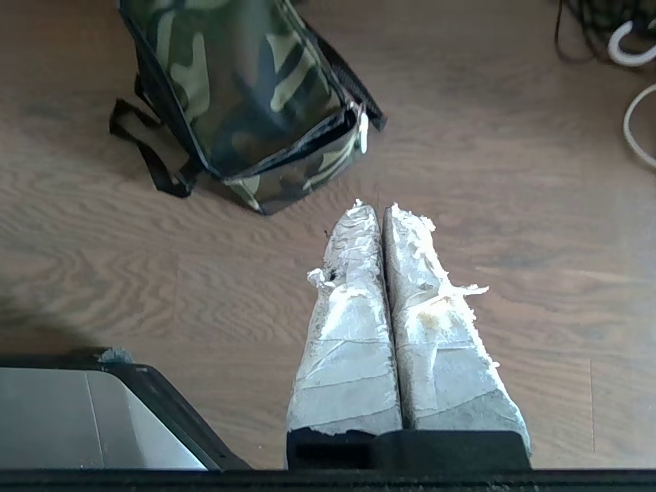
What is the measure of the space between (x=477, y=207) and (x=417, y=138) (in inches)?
5.72

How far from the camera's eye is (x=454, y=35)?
2.404 ft

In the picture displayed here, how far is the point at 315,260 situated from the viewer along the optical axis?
670 mm

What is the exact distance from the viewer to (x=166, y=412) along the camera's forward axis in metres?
0.404

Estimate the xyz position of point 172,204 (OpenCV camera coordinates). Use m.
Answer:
(-0.243, -0.065, 0.699)

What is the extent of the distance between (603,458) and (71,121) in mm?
960

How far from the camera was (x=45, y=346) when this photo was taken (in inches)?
26.28

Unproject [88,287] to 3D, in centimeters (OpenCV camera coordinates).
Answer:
(-36.5, 6.3, 68.0)

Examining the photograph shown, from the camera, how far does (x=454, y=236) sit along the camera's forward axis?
66.8 centimetres

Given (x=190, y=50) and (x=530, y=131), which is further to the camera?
(x=530, y=131)

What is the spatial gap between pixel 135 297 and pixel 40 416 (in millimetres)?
287

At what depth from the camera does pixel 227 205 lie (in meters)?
0.694

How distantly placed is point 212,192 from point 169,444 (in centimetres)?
40.3

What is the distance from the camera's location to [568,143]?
0.687 meters

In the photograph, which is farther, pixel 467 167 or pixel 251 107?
pixel 467 167

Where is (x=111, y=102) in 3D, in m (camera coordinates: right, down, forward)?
(-0.357, -0.236, 0.737)

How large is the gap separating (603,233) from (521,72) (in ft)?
0.958

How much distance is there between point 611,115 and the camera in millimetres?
692

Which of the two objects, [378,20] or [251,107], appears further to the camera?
[378,20]

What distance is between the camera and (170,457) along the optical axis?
15.44 inches

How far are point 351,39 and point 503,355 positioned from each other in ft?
1.840
